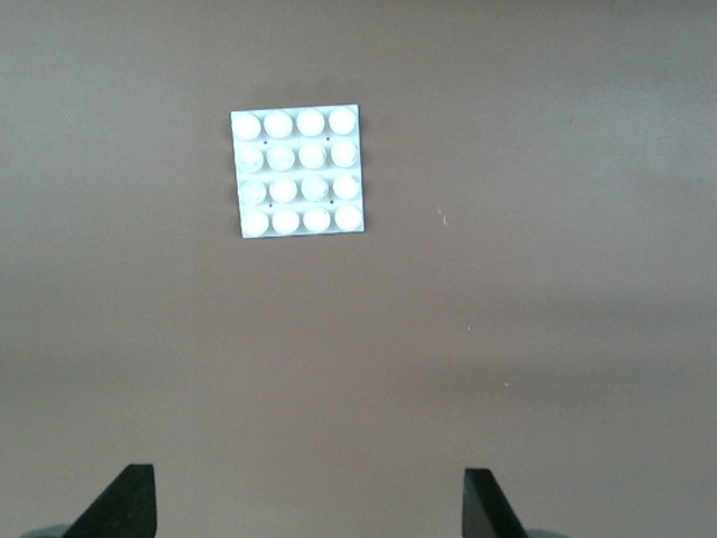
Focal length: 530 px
Input: Range to the point at (576, 105) in millimeters? Answer in JSON.
Output: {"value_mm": 544}
Input: Estimate the distance from the camera to the point at (41, 420). I need it in millimeters. Answer in JSON.
Output: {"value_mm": 567}
Input: Distance from the point at (114, 26) to the point at (701, 421) in millimeters? Answer in JSON.
Output: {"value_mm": 759}
Input: Next, the distance between the point at (576, 105) and the point at (223, 3). I need it in millimeters. Answer in JSON.
Output: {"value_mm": 367}
